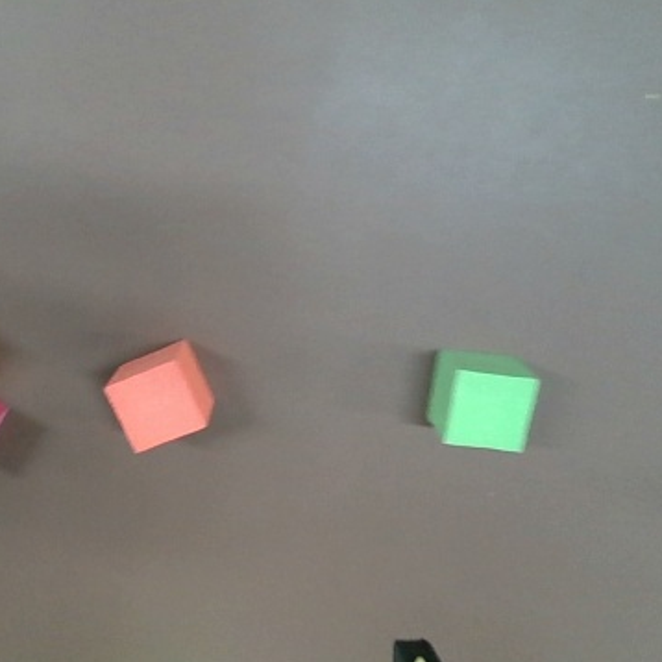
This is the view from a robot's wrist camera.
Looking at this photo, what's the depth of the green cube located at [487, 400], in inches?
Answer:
20.9 in
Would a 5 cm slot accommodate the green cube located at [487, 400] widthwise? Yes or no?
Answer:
no
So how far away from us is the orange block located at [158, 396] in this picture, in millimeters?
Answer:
551 mm
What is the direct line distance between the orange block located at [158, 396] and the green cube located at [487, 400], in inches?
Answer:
9.7 in
